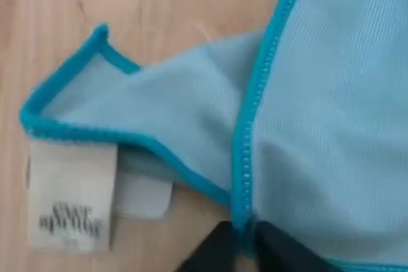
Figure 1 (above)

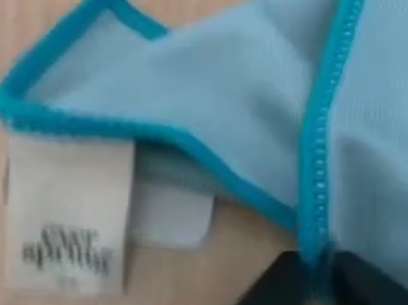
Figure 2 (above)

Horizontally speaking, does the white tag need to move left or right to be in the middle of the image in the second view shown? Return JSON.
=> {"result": "right"}
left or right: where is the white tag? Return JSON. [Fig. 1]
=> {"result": "left"}
